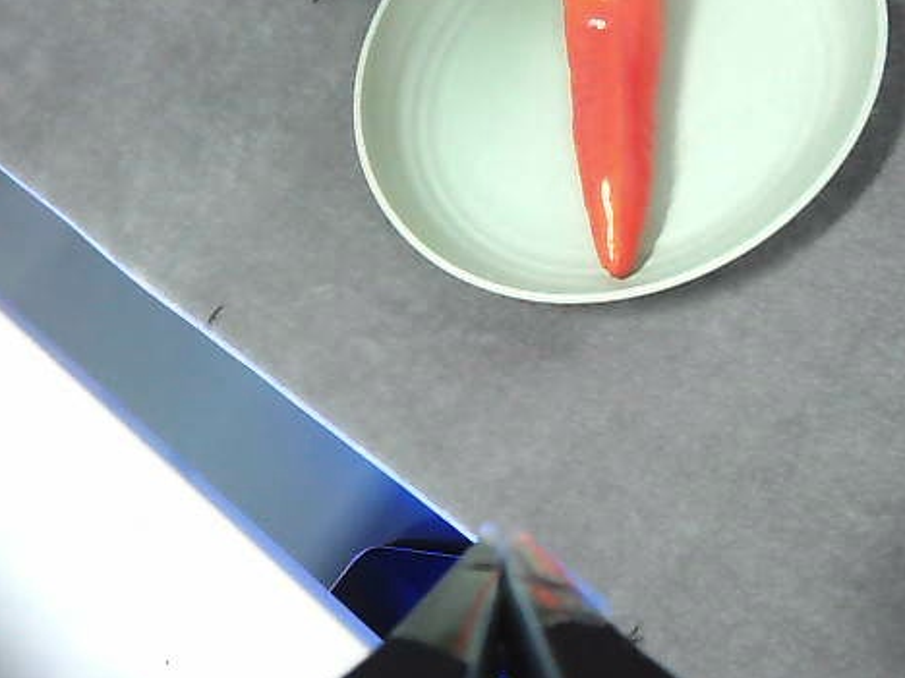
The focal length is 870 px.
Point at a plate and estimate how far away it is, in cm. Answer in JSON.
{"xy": [451, 141], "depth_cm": 35.7}
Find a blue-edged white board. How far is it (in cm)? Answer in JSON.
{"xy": [105, 508], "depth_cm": 38.8}
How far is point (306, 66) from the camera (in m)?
0.393
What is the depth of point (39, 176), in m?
0.417
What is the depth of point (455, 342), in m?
0.335
